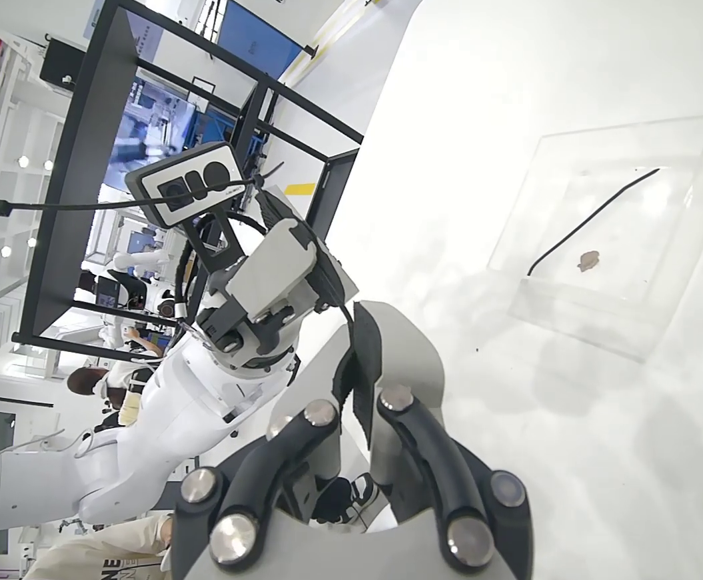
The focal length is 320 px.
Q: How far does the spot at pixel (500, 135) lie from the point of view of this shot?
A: 0.302m
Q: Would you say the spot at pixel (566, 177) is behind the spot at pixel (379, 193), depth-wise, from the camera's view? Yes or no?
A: no
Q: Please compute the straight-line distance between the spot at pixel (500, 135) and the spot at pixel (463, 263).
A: 0.128m
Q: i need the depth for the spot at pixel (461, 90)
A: 0.375m
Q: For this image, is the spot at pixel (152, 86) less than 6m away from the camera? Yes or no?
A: yes
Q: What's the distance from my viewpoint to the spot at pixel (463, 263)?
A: 0.294m
